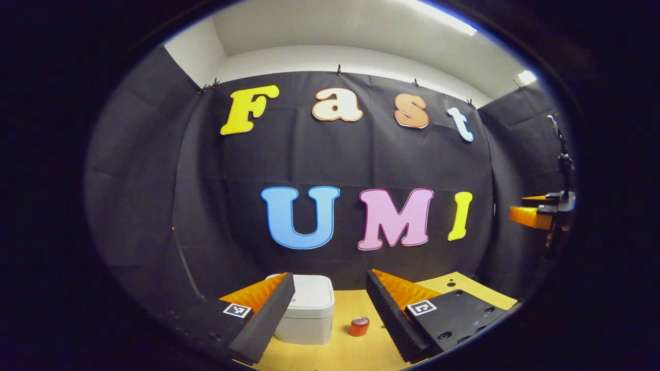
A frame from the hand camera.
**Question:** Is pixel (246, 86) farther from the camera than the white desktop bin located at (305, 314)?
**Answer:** yes

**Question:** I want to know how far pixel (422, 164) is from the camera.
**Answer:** 69.8 centimeters

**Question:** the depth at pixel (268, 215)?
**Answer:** 69.2 centimeters

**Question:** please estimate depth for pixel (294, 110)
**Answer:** 69.4 centimeters

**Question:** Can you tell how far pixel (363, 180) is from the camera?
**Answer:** 70.0 centimeters

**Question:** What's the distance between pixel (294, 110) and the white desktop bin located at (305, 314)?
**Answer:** 89.3 centimeters

